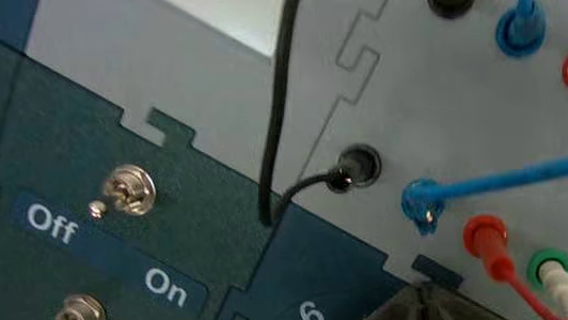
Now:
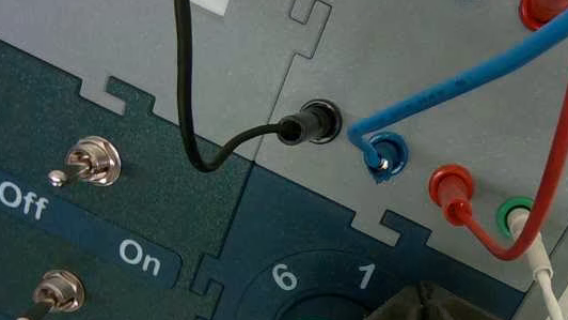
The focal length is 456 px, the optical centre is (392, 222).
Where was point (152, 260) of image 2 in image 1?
[178, 290]
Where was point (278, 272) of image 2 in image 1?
[305, 309]
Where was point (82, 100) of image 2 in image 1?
[122, 129]
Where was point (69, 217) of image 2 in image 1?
[98, 243]
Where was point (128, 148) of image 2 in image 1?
[164, 178]
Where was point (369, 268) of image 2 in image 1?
hidden
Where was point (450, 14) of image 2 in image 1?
[495, 70]
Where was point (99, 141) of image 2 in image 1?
[136, 171]
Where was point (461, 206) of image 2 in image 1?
[505, 263]
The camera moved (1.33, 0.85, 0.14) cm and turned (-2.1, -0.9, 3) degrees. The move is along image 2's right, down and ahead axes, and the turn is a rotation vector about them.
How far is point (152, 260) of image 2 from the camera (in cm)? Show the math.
Match in image 1: (178, 290)
Lens distortion: small
Without the rotation = (178, 290) rotated by (2.1, 0.9, -3) degrees = (191, 283)
Parallax in x = 191 - 152 = 39 px
Pixels from centre = 191 - 392 = -201 px
Depth = (focal length · move right - pixels from centre · move ahead) / parallax = (456 · 1.33 - (-201) · 0.14) / 39 = (606.48 - (-28.14)) / 39 = 634.62 / 39 = 16.3 cm
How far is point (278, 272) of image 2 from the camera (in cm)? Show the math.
Match in image 1: (305, 309)
Lens distortion: small
Without the rotation = (305, 309) rotated by (2.1, 0.9, -3) degrees = (317, 296)
Parallax in x = 317 - 278 = 39 px
Pixels from centre = 317 - 392 = -75 px
Depth = (focal length · move right - pixels from centre · move ahead) / parallax = (456 · 1.33 - (-75) · 0.14) / 39 = (606.48 - (-10.5)) / 39 = 616.98 / 39 = 15.8 cm
